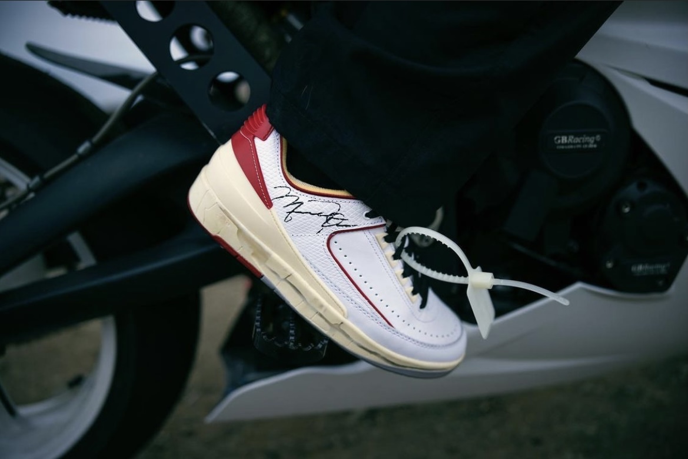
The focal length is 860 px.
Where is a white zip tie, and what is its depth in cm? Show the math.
Pixel: (471, 280)
Edges: (397, 238), (566, 305)
Apparent size = √((566 - 397)² + (305 - 238)²) = 182 px
Actual size ≈ 16.7 cm
Depth = focal length × actual size / apparent size = 860 × 16.7 / 182 = 78.9 cm
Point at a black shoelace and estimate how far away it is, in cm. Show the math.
Pixel: (410, 250)
Edges: (374, 210), (426, 305)
Apparent size = √((426 - 374)² + (305 - 210)²) = 108 px
Actual size ≈ 10.2 cm
Depth = focal length × actual size / apparent size = 860 × 10.2 / 108 = 81.2 cm
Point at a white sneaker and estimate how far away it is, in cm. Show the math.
Pixel: (322, 256)
Edges: (213, 155), (451, 370)
Apparent size = √((451 - 213)² + (370 - 155)²) = 321 px
Actual size ≈ 29.0 cm
Depth = focal length × actual size / apparent size = 860 × 29.0 / 321 = 77.7 cm
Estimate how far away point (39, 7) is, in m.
0.941
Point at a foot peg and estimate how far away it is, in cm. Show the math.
Pixel: (283, 329)
Edges: (248, 293), (315, 361)
Apparent size = √((315 - 248)² + (361 - 293)²) = 95 px
Actual size ≈ 9.2 cm
Depth = focal length × actual size / apparent size = 860 × 9.2 / 95 = 83.3 cm
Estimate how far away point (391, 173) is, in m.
0.737
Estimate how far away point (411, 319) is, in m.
0.796
